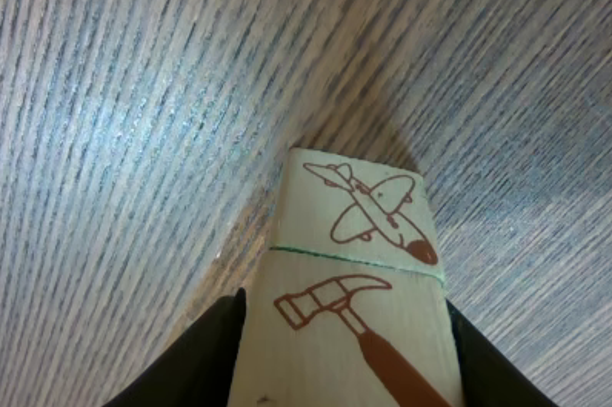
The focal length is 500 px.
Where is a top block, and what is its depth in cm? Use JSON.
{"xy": [354, 211], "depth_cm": 8.9}
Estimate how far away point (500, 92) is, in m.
0.10
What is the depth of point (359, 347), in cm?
6.7
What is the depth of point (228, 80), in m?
0.10
